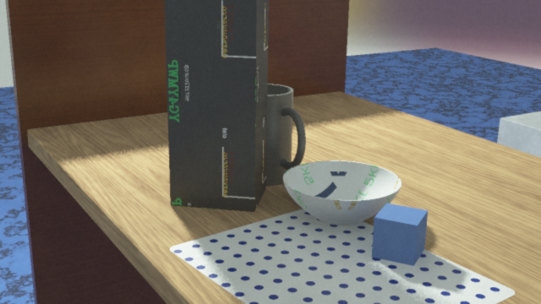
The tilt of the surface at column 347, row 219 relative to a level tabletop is 42 degrees.
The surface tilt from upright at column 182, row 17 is 0 degrees.
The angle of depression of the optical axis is 18 degrees.
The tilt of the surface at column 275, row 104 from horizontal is 90 degrees.
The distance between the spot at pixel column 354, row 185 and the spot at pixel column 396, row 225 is 6 inches.
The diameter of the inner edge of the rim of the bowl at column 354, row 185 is 5 inches.
